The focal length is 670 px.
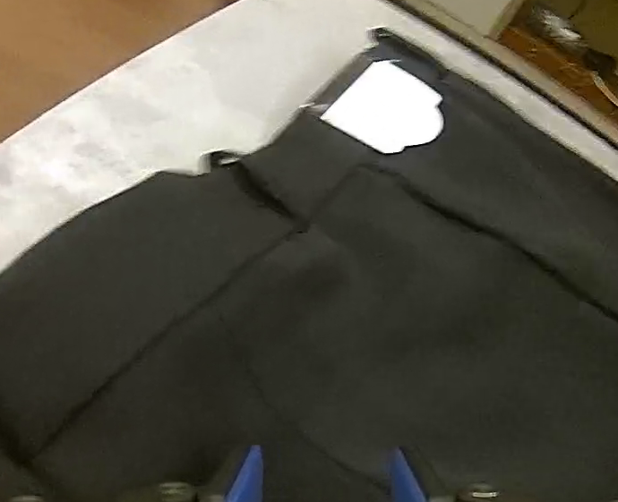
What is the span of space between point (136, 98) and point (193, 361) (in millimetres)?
146

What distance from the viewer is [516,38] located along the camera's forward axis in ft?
4.864

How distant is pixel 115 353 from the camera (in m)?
0.185

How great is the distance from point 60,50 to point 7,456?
1135mm

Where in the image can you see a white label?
[390, 108]

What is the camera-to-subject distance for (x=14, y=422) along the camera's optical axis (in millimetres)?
162

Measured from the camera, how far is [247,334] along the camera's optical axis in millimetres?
210

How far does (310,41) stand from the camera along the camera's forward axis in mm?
392

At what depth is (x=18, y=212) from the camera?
0.224m

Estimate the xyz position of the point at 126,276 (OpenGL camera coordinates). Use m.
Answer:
(-0.057, -0.008, -0.204)

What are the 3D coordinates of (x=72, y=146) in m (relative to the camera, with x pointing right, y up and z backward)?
(-0.095, 0.043, -0.256)

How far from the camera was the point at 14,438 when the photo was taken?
0.162m

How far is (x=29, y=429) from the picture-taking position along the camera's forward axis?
163mm

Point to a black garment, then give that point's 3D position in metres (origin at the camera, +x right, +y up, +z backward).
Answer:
[322, 283], at (0.005, -0.011, -0.235)
